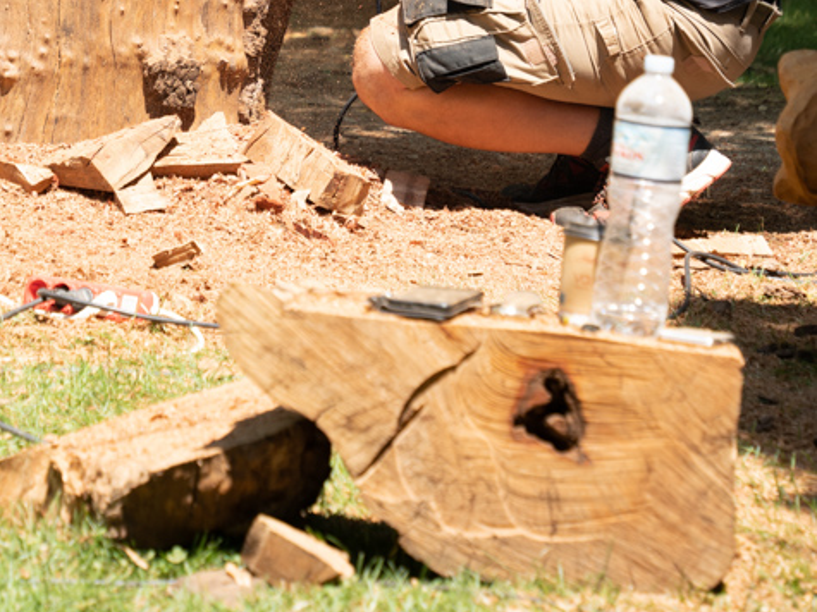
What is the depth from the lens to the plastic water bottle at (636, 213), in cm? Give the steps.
Edge pixels: (661, 56), (627, 332)
Actual span across the view ≈ 36.5 cm
Span in pixels = √((661 - 627)² + (332 - 56)²) = 278 px
Focal length ≈ 3070 px
Distance = focal length × actual span / span in pixels = 3070 × 36.5 / 278 = 403.1 cm
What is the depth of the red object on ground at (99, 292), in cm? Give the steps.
Edge pixels: (23, 293), (158, 306)
Actual span across the view ≈ 25.1 cm
Span in pixels = √((158 - 23)² + (306 - 293)²) = 136 px
Distance = focal length × actual span / span in pixels = 3070 × 25.1 / 136 = 566.6 cm
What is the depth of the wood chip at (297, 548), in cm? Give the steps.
Edge pixels: (248, 529), (352, 576)
Actual span across the view ≈ 14.3 cm
Span in pixels = √((352 - 248)² + (576 - 529)²) = 114 px
Distance = focal length × actual span / span in pixels = 3070 × 14.3 / 114 = 385.1 cm
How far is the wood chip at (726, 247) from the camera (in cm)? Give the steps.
Edge pixels: (673, 248), (775, 254)
Actual span across the view ≈ 22.6 cm
Span in pixels = √((775 - 673)² + (254 - 248)²) = 102 px
Distance = focal length × actual span / span in pixels = 3070 × 22.6 / 102 = 680.2 cm
